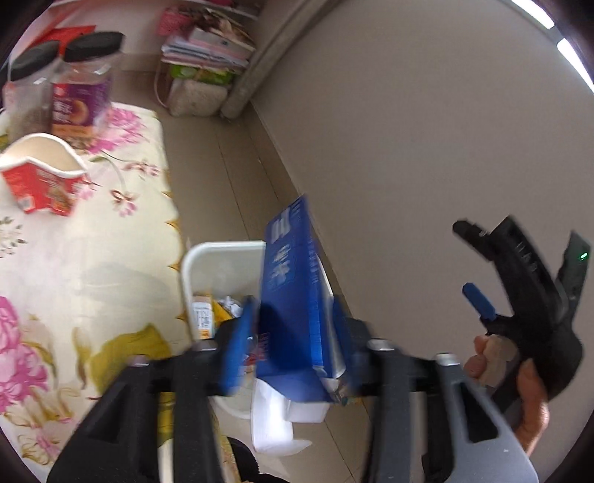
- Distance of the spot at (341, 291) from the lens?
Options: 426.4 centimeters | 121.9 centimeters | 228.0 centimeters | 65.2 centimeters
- 65.2 centimeters
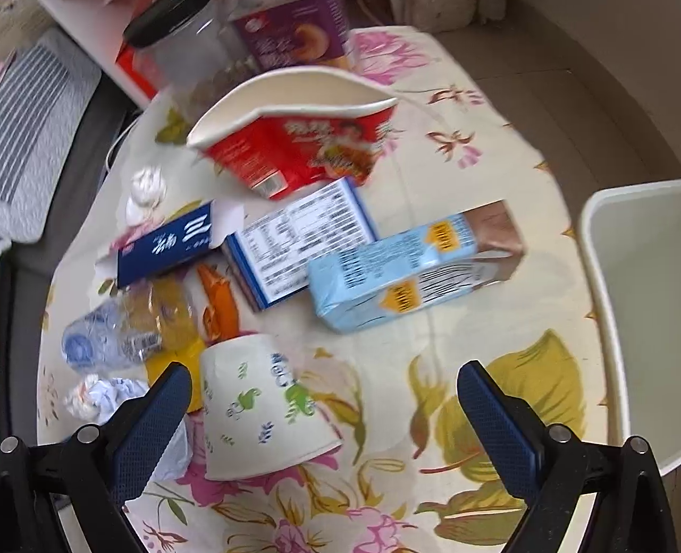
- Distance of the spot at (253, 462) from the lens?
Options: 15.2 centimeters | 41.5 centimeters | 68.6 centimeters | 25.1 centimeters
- 15.2 centimeters
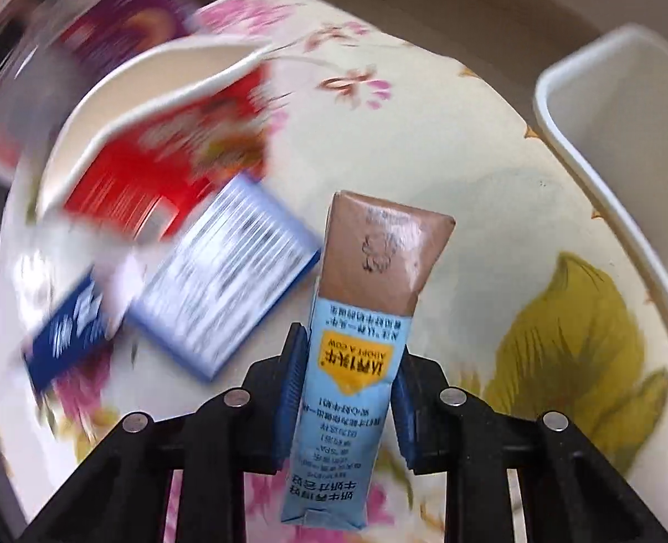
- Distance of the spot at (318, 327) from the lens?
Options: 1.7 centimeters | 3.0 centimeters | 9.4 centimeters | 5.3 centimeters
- 9.4 centimeters
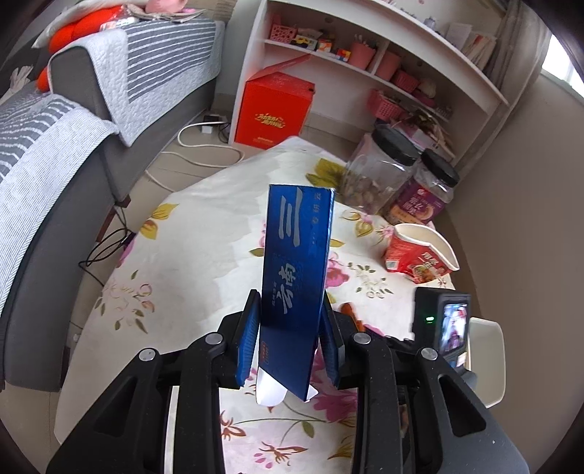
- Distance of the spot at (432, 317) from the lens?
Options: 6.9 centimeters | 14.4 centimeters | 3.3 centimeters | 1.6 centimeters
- 14.4 centimeters
